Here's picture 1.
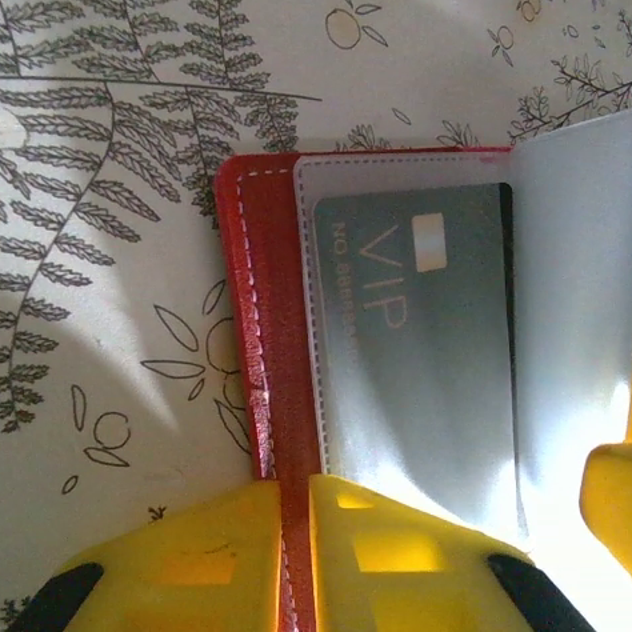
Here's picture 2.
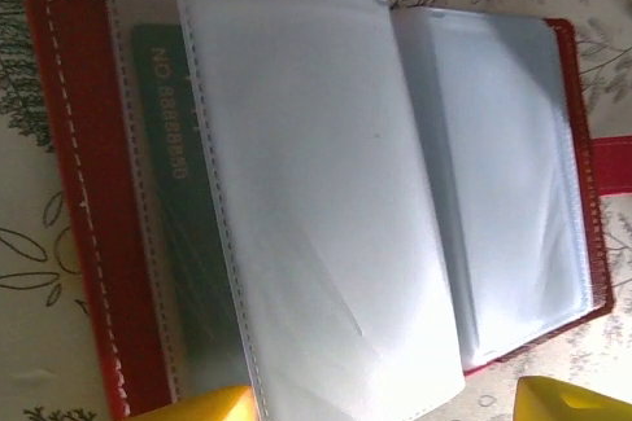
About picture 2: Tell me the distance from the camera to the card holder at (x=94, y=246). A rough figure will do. 4 inches
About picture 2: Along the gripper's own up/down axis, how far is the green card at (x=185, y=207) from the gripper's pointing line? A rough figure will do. Up: 1 inch
